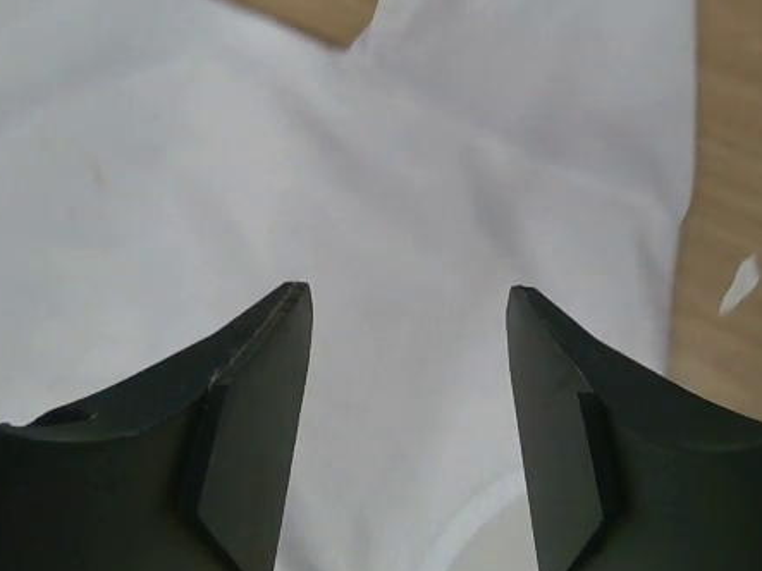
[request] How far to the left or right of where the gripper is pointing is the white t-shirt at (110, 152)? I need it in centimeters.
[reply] 16.7 cm to the left.
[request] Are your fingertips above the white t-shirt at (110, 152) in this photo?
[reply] No.
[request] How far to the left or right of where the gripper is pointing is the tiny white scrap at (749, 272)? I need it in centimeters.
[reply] 15.5 cm to the right.
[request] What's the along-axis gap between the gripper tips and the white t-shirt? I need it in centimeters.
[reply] About 18.4 cm.
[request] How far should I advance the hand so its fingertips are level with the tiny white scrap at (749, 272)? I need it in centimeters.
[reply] About 9.8 cm.
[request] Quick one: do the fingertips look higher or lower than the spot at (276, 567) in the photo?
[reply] Higher.
